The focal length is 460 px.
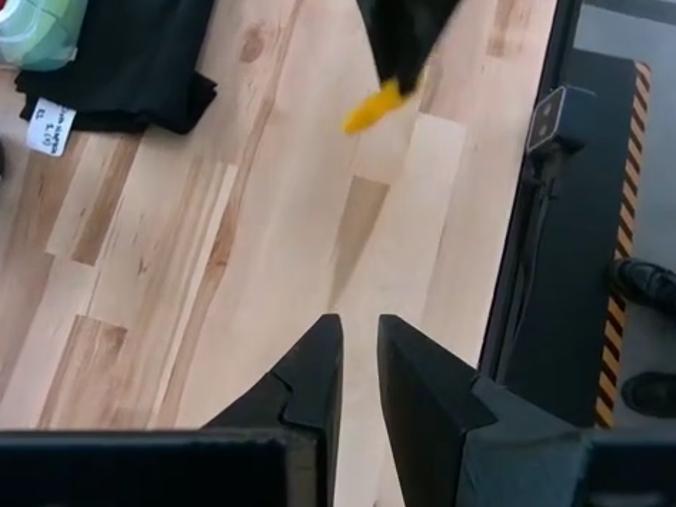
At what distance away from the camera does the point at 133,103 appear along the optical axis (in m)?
0.38

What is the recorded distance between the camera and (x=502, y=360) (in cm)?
36.5

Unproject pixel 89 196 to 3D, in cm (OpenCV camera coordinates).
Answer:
(-20.7, -4.8, 37.8)

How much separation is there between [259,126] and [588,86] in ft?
4.12

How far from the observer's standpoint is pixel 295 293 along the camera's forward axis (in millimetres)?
370

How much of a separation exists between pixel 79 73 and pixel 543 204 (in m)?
0.40

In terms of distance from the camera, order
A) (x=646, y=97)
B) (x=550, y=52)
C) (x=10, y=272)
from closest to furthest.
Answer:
(x=10, y=272) < (x=550, y=52) < (x=646, y=97)

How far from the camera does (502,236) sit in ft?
1.25

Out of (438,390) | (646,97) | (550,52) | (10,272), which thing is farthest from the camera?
(646,97)

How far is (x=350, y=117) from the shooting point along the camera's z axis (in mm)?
394

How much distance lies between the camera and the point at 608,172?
127.8 cm

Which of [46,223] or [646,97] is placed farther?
[646,97]

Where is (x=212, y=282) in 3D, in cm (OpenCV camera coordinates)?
(-10.1, 2.3, 37.0)

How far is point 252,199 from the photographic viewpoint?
15.04 inches

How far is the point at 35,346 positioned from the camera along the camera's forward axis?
0.36 meters

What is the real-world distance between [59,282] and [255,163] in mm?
186

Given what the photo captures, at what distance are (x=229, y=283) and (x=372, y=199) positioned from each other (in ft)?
0.44

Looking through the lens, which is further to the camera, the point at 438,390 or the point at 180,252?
the point at 180,252

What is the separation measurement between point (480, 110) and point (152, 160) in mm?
282

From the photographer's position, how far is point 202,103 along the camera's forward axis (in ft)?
1.28

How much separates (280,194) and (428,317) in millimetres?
155

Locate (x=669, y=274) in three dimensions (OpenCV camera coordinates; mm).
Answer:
(794, 51, 1122)
